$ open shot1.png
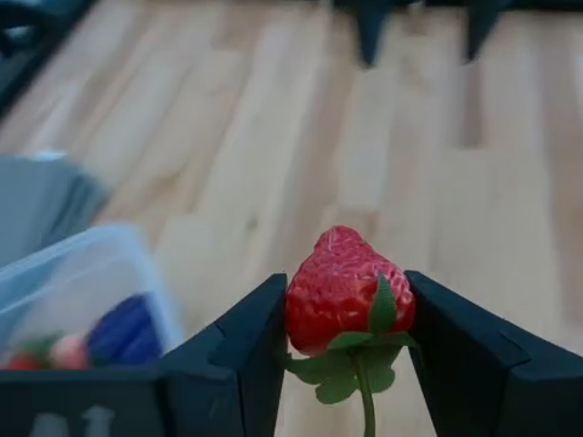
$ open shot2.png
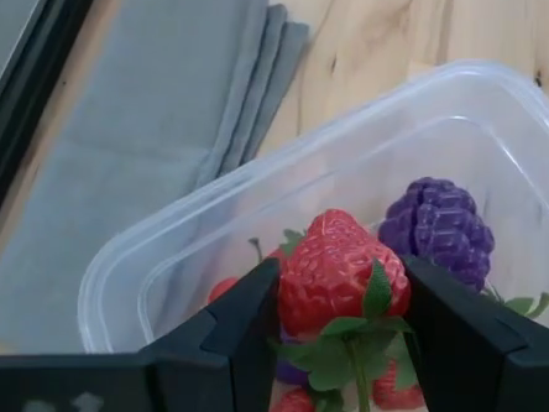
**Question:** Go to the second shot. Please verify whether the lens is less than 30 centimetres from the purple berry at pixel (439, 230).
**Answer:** Yep.

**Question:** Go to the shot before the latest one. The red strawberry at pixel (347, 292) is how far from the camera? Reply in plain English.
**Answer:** The camera is 8.6 centimetres from the red strawberry at pixel (347, 292).

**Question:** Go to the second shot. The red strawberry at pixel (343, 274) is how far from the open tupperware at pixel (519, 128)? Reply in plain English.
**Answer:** ~9.9 centimetres

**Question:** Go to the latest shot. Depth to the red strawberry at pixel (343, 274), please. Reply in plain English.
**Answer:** Looks like 8.6 centimetres.

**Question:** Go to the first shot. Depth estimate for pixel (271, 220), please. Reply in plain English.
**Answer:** Looks like 33.1 centimetres.

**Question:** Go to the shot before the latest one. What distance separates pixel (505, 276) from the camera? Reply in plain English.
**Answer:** Maybe 28.5 centimetres.

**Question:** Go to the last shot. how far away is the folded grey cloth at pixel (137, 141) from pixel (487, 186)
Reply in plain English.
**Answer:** The distance is about 19.9 centimetres.

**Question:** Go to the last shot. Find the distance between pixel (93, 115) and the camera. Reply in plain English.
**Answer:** Close to 25.2 centimetres.

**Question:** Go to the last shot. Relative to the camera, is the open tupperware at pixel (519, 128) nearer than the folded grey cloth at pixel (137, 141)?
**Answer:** Yep.

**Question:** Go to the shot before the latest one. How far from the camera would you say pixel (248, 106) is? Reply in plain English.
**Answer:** Approximately 40.5 centimetres.

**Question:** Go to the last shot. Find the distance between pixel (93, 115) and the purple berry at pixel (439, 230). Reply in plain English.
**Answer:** They're about 21.2 centimetres apart.

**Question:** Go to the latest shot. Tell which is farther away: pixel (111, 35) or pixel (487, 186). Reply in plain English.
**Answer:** I think pixel (111, 35).

